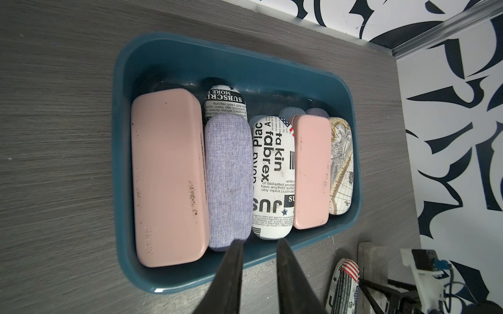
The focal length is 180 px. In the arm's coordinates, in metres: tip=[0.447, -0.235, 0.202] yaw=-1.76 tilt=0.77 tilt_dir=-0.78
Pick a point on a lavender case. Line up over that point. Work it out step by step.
Lavender case: pixel (228, 179)
Spot straight below the gripper: (209, 216)
Gap right in the image ~ 0.021 m
Gap up in the image ~ 0.037 m
Image right, in the arm's axes = (cos(yaw), sin(yaw)) = (cos(-1.76), sin(-1.76)) = (-0.188, -0.982)
Image up, in the arm's axes = (-sin(yaw), cos(yaw)) = (0.982, -0.188)
Move = gap right * image right + gap up * image up = 0.021 * (-0.188, -0.982) + 0.037 * (0.982, -0.188) = (0.032, -0.028) m
New position = tip + move = (0.447, -0.235) + (0.032, -0.028) = (0.479, -0.263) m
Distance to move = sqrt(0.032**2 + (-0.028)**2) = 0.043 m
Lined up to begin with (within 0.02 m)? 0.043 >= 0.02, so no
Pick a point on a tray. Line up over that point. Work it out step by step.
Tray: pixel (272, 78)
Spot straight below the gripper: (209, 216)
Gap right in the image ~ 0.101 m
Gap up in the image ~ 0.187 m
Image right, in the arm's axes = (cos(yaw), sin(yaw)) = (cos(-1.76), sin(-1.76)) = (-0.188, -0.982)
Image up, in the arm's axes = (-sin(yaw), cos(yaw)) = (0.982, -0.188)
Move = gap right * image right + gap up * image up = 0.101 * (-0.188, -0.982) + 0.187 * (0.982, -0.188) = (0.165, -0.134) m
New position = tip + move = (0.447, -0.235) + (0.165, -0.134) = (0.612, -0.369) m
Distance to move = sqrt(0.165**2 + (-0.134)**2) = 0.213 m
Lined up to begin with (within 0.02 m)? 0.213 >= 0.02, so no
